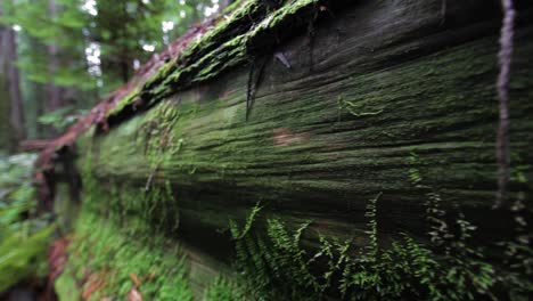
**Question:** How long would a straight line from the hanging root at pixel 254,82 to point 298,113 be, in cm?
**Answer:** approximately 19.5 cm

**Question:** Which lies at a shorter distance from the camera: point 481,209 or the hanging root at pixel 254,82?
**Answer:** point 481,209

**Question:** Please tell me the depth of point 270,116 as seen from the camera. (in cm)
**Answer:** approximately 96.3 cm

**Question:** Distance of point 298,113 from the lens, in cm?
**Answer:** approximately 90.9 cm

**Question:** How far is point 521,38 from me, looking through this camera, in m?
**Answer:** approximately 0.664 m

